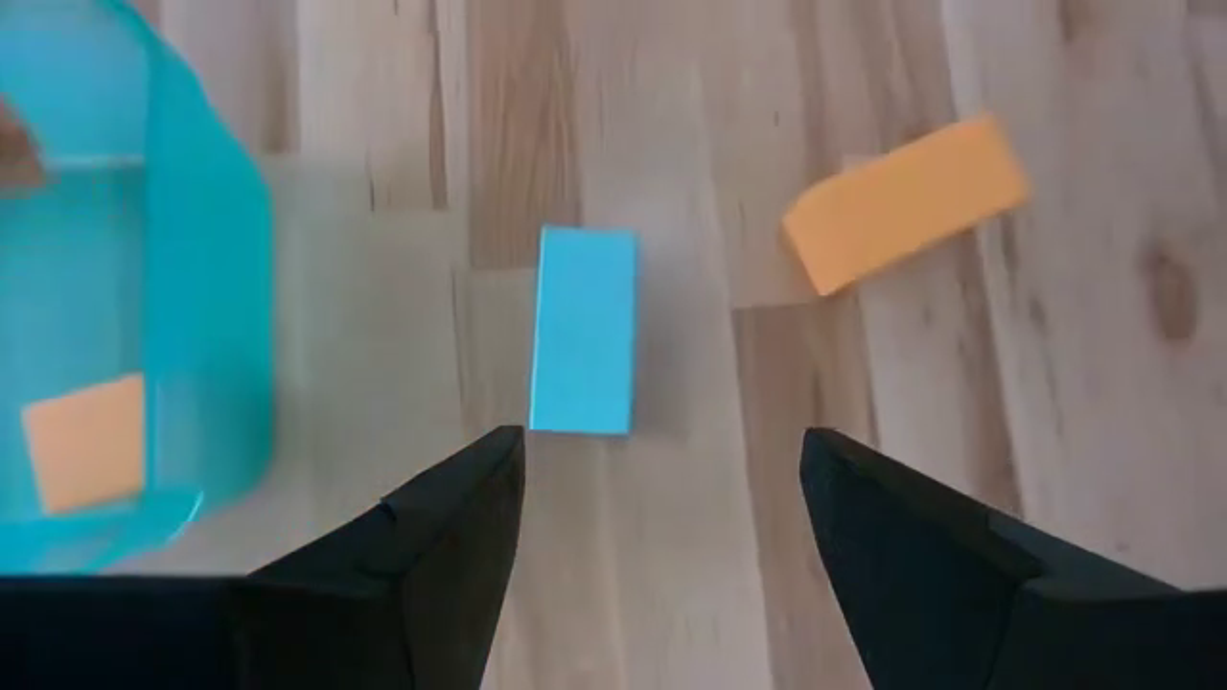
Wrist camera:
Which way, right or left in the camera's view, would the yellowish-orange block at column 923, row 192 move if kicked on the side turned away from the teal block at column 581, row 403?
left

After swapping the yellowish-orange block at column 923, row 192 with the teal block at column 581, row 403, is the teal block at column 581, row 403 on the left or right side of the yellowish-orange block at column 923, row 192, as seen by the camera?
right

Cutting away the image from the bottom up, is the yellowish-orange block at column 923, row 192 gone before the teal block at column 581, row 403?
no

